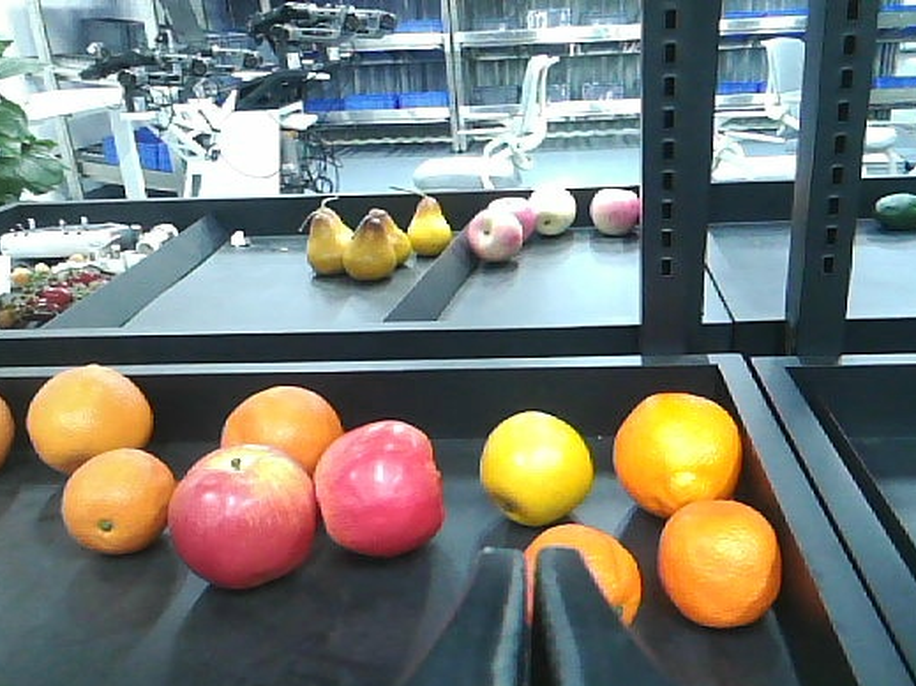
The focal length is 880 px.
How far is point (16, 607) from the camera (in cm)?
58.9
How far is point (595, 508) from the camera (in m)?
0.668
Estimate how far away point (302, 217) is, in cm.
150.5
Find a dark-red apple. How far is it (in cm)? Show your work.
Pixel: (376, 477)
Edge pixels: (361, 427), (398, 554)
Size in pixels = sqrt((398 - 361)^2 + (554 - 427)^2) = 132 px
True size: about 8.9 cm
Distance = focal length * true size / size in pixels = 880 * 8.9 / 132 = 59.3 cm
